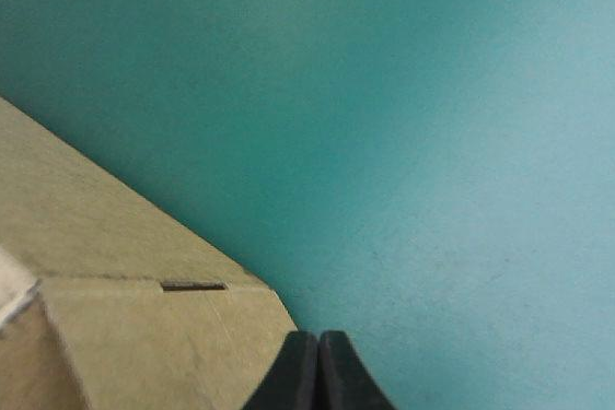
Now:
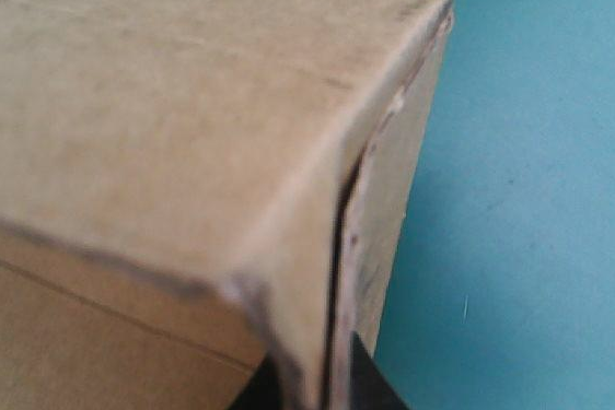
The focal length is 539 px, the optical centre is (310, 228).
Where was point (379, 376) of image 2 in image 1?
on the gripper
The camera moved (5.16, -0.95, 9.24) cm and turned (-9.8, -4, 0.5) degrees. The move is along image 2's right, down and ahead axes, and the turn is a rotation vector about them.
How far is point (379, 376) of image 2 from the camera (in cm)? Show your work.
In image 1: it moves with the camera, so can't triangulate
Depth by eye ~ 9.8 cm
